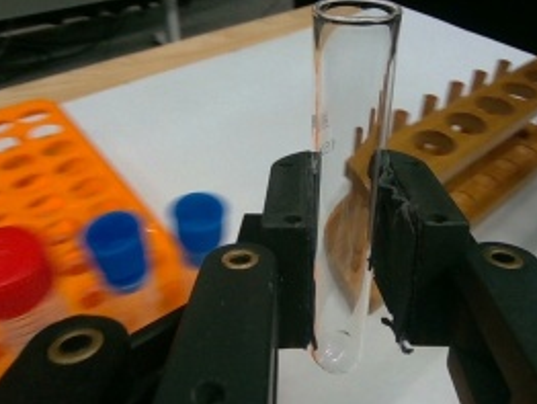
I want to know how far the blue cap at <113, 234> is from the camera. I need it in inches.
5 in

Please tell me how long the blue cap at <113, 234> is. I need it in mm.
22 mm

